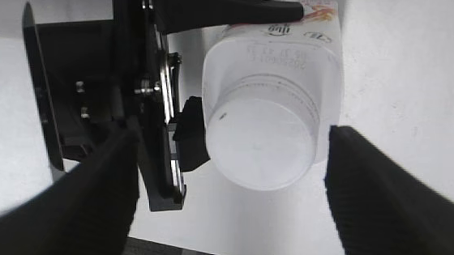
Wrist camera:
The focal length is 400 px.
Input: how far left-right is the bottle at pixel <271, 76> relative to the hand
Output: 1.4 centimeters right or so.
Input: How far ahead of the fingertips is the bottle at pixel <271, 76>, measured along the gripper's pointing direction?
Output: Looks like 2.8 centimeters.
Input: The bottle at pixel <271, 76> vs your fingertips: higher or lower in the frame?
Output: The bottle at pixel <271, 76> is higher in the frame.
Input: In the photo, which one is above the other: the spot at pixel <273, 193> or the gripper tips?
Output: In the photo, the gripper tips are above the spot at pixel <273, 193>.
